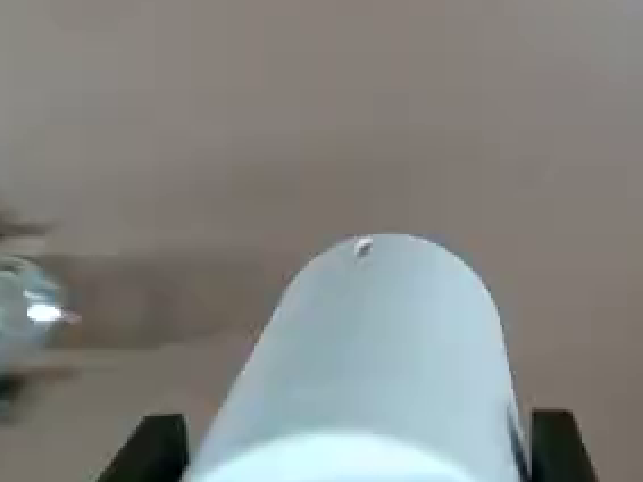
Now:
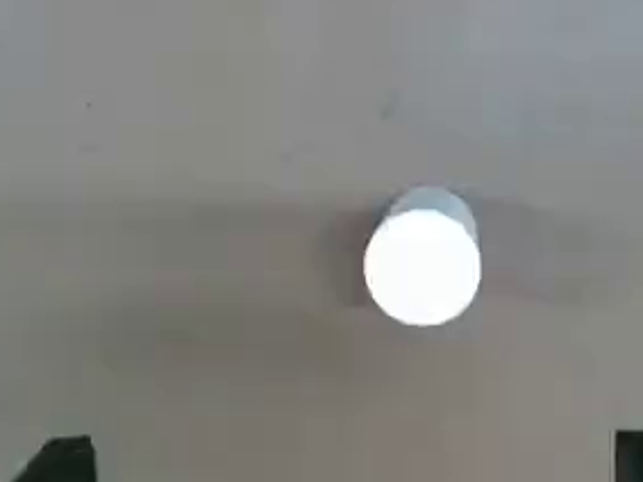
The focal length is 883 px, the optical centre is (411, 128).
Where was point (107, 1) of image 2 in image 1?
[505, 45]
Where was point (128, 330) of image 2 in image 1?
[591, 386]
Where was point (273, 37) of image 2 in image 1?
out of view
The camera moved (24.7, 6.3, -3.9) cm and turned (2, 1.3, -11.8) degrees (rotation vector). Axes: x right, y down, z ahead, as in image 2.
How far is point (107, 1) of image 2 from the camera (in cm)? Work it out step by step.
In image 1: (505, 45)
Lens distortion: small
Without the rotation = (505, 45) rotated by (-2, -1.3, 11.8) degrees = (496, 95)
Parallax in x = 496 - 107 = 389 px
Pixels from centre = 496 - 411 = 85 px
Depth = (focal length * move right - pixels from centre * move ahead) / parallax = (883 * 24.7 - 85 * (-3.9)) / 389 = (21810.1 - (-331.5)) / 389 = 22141.6 / 389 = 56.9 cm
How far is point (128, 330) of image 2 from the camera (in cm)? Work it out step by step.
In image 1: (591, 386)
Lens distortion: small
Without the rotation = (591, 386) rotated by (-2, -1.3, 11.8) degrees = (512, 448)
Parallax in x = 512 - 128 = 384 px
Pixels from centre = 512 - 411 = 101 px
Depth = (focal length * move right - pixels from centre * move ahead) / parallax = (883 * 24.7 - 101 * (-3.9)) / 384 = (21810.1 - (-393.9)) / 384 = 22204 / 384 = 57.8 cm
